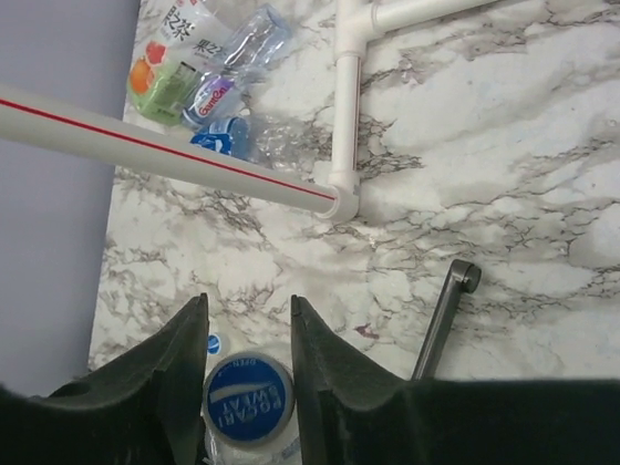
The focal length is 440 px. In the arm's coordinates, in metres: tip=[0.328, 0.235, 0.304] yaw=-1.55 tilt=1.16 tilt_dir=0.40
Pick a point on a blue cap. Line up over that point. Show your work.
Blue cap: pixel (249, 402)
Where the gripper would land: (485, 310)
Offset right in the picture ≈ 0.010 m, after correcting for the viewing angle (in raw pixels, the point is left of the landing spot)
Offset up in the picture ≈ -0.028 m
Picture right, in the arm's axes = (cos(yaw), sin(yaw)) = (cos(-1.55), sin(-1.55)) = (0.021, -1.000)
Picture up, in the arm's axes = (-sin(yaw), cos(yaw)) = (1.000, 0.021)
Move = offset right × picture right + offset up × picture up = 0.010 × (0.021, -1.000) + (-0.028) × (1.000, 0.021) = (-0.028, -0.011) m
New position = tip + move = (0.328, 0.235) + (-0.028, -0.011) = (0.300, 0.224) m
Distance to move = √((-0.028)² + (-0.011)²) = 0.030 m
Lined up before the move (within 0.02 m)? 0.030 ≥ 0.02, so no
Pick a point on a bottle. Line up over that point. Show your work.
Bottle: pixel (251, 441)
Where the gripper would land: (485, 310)
Offset right in the picture ≈ 0.012 m, after correcting for the viewing angle (in raw pixels, the point is left of the landing spot)
Offset up in the picture ≈ -0.039 m
Picture right, in the arm's axes = (cos(yaw), sin(yaw)) = (cos(-1.55), sin(-1.55)) = (0.021, -1.000)
Picture up, in the arm's axes = (-sin(yaw), cos(yaw)) = (1.000, 0.021)
Move = offset right × picture right + offset up × picture up = 0.012 × (0.021, -1.000) + (-0.039) × (1.000, 0.021) = (-0.039, -0.013) m
New position = tip + move = (0.328, 0.235) + (-0.039, -0.013) = (0.289, 0.222) m
Distance to move = √((-0.039)² + (-0.013)²) = 0.041 m
Lined up before the move (within 0.02 m)? 0.041 ≥ 0.02, so no
